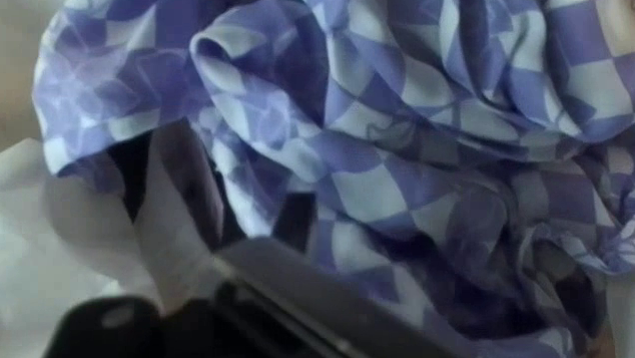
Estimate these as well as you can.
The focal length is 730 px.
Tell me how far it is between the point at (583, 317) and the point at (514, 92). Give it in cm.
Looks like 7.4 centimetres.
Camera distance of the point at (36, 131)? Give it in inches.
It's about 8.6 inches away.
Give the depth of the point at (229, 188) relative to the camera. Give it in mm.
Roughly 174 millimetres.
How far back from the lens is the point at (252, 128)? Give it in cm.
It's roughly 16.6 centimetres from the lens.
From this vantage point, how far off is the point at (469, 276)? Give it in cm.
Approximately 18.2 centimetres.
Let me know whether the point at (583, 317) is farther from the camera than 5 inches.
Yep.
